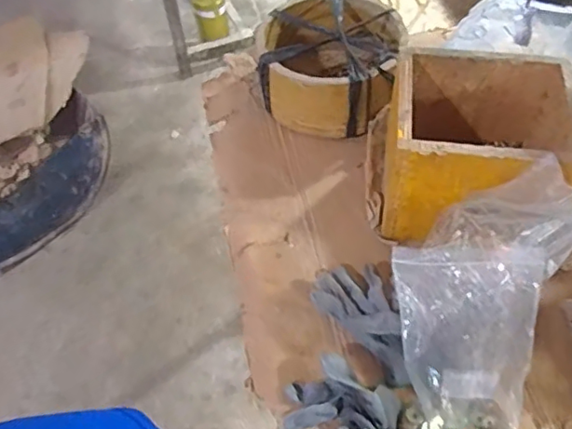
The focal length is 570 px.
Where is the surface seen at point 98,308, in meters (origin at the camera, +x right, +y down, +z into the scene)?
(-0.573, 0.288, 1.754)

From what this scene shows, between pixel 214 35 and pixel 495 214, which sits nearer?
pixel 495 214

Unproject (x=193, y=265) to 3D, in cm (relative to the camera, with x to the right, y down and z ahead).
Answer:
(-28.6, 15.8, 176.1)

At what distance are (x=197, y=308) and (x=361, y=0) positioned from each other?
1.116 metres

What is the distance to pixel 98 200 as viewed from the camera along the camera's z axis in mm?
1926

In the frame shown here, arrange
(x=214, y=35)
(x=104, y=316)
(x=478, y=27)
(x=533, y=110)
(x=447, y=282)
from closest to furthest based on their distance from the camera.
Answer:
1. (x=447, y=282)
2. (x=533, y=110)
3. (x=478, y=27)
4. (x=104, y=316)
5. (x=214, y=35)

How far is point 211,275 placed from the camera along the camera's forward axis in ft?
5.678

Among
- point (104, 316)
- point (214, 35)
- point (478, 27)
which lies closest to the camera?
point (478, 27)

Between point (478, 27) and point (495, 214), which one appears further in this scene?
point (478, 27)

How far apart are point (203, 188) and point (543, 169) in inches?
56.12

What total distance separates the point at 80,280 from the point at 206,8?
1111 mm

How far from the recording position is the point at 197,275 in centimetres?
173.3

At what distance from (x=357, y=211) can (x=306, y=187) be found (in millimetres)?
90

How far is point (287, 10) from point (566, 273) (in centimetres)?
57.3

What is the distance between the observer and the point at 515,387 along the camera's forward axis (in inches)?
22.40

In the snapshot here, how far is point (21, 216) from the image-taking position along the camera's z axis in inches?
65.90

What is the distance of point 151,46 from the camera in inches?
96.12

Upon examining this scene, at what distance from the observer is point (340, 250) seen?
0.739 meters

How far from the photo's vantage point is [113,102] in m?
2.273

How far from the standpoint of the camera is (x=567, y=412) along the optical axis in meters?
0.605

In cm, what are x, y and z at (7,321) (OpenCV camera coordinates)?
(-85.0, 32.8, 176.6)

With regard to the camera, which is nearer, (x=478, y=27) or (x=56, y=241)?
(x=478, y=27)

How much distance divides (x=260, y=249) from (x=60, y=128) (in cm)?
140.2
